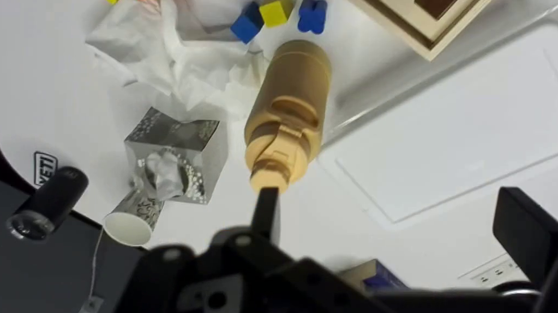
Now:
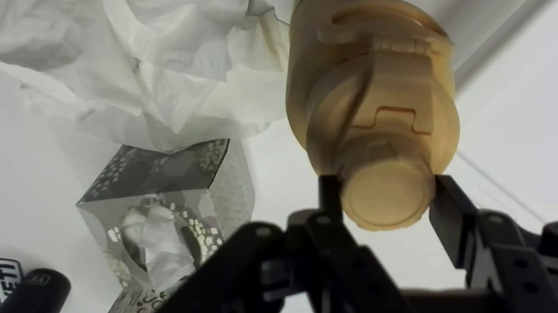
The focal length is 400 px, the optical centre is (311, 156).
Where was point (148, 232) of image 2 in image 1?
[161, 166]
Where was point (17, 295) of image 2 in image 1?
[53, 182]
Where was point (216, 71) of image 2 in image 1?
[219, 84]
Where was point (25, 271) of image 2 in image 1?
[59, 166]
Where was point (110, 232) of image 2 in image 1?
[139, 160]
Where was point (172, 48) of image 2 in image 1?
[197, 63]
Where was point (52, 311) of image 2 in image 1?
[74, 198]
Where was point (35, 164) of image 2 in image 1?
[89, 101]
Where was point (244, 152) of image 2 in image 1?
[226, 130]
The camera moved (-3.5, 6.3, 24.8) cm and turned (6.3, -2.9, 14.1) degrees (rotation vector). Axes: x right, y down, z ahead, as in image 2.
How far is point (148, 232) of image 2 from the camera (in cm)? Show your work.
Same point in image 1: (161, 166)
Lens distortion: small
Corrected for the turn = (161, 166) rotated by (-6.3, 2.9, -14.1) degrees = (194, 243)
Parallax in x = 194 − 148 = 46 px
Pixels from centre = 194 − 311 = -117 px
Depth = (focal length × move right − pixels from centre × move ahead) / parallax = (400 × (-3.5) − (-117) × 24.8) / 46 = (-1400 − (-2901.6)) / 46 = 1501.6 / 46 = 32.6 cm
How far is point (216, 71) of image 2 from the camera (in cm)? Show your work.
Same point in image 1: (219, 84)
Lens distortion: small
Corrected for the turn = (219, 84) rotated by (-6.3, 2.9, -14.1) degrees = (232, 150)
Parallax in y = 150 − 71 = 79 px
Pixels from centre = 150 − 156 = -6 px
Depth = (focal length × move down − pixels from centre × move ahead) / parallax = (400 × 6.3 − (-6) × 24.8) / 79 = (2520 − (-148.8)) / 79 = 2668.8 / 79 = 33.8 cm
